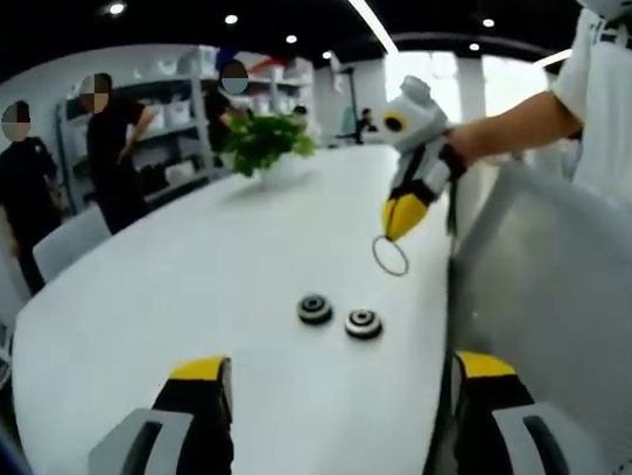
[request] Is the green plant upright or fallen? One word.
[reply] Upright
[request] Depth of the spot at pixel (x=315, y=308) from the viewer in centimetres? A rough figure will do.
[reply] 29 centimetres
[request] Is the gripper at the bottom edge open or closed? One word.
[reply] Open
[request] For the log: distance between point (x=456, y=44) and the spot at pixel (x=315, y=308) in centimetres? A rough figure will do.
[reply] 556 centimetres
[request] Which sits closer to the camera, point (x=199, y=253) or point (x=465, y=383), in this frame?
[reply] Point (x=465, y=383)
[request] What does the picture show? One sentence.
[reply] A gripper's yellow-tipped jaws face a white table with two round black-and-silver objects and a green plant, while an arm at the right holds a yellow-tipped device with a thin ring and people stand in the background.
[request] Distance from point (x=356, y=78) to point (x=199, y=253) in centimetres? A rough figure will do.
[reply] 531 centimetres
